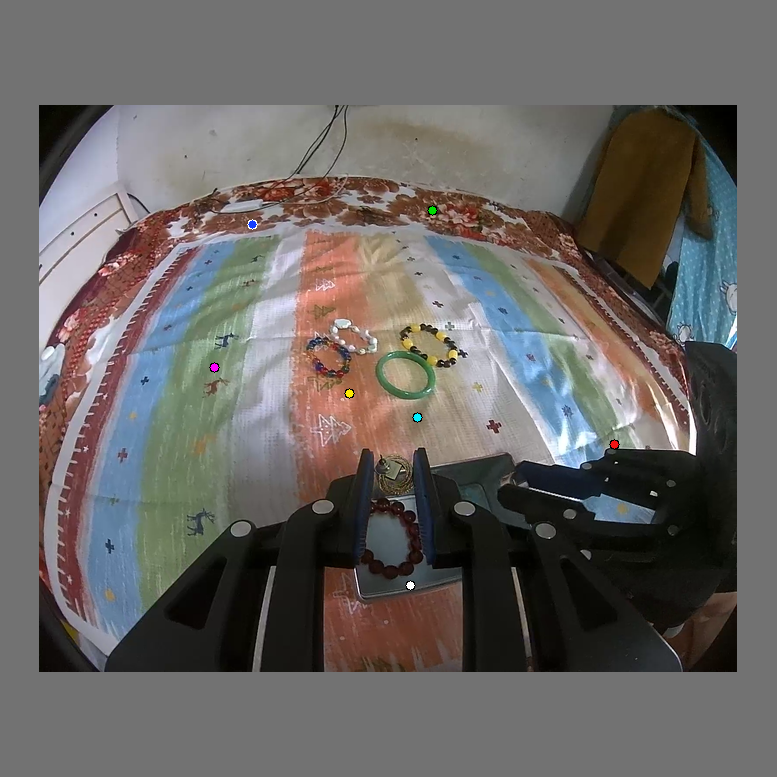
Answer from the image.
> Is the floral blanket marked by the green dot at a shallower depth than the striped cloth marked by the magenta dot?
No.
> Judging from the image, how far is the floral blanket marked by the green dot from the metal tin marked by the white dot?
981 mm.
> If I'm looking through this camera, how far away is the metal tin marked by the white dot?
186 mm.
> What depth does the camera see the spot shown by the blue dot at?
576 mm.
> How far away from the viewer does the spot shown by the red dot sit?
316 mm.
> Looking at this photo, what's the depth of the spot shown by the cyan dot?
297 mm.
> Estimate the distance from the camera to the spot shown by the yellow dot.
305 mm.
